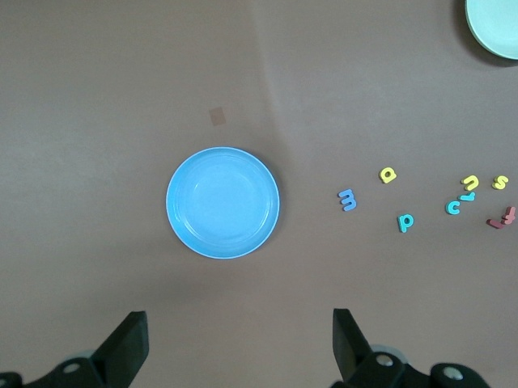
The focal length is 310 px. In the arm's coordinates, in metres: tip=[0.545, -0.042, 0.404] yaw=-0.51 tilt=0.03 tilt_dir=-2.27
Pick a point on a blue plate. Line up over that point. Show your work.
Blue plate: pixel (222, 198)
Going straight down, the gripper lands at: (257, 206)
Gap right in the image: about -0.063 m
Gap up in the image: about 0.015 m
Image right, in the arm's axes = (cos(yaw), sin(yaw)) = (cos(-0.51), sin(-0.51)) = (0.873, -0.488)
Image up, in the arm's axes = (-sin(yaw), cos(yaw)) = (0.488, 0.873)
Move = gap right * image right + gap up * image up = -0.063 * (0.873, -0.488) + 0.015 * (0.488, 0.873) = (-0.048, 0.044) m
Goal = tip + move = (0.545, -0.042) + (-0.048, 0.044) = (0.497, 0.002) m
Length of the move = sqrt((-0.048)^2 + 0.044^2) = 0.065 m
Lined up already (within 0.02 m)? 0.065 >= 0.02, so no
